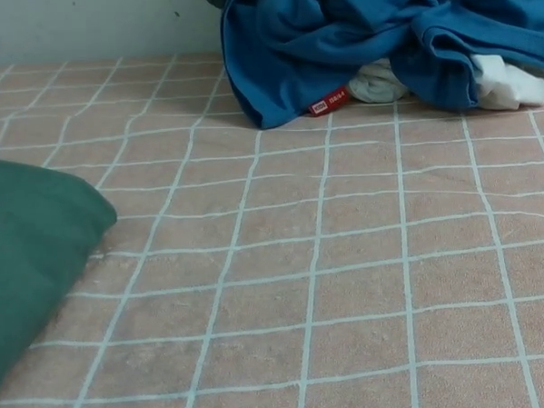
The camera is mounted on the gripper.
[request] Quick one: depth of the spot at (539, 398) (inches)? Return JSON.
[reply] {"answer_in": 12.7}
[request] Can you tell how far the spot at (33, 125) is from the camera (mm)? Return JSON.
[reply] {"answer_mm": 651}
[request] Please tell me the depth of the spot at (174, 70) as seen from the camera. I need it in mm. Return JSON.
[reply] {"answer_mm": 733}
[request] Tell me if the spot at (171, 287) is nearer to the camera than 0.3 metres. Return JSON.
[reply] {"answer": false}
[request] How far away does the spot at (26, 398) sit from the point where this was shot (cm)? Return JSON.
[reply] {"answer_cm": 37.7}
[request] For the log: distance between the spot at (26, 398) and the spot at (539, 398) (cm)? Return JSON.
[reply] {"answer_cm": 22.1}
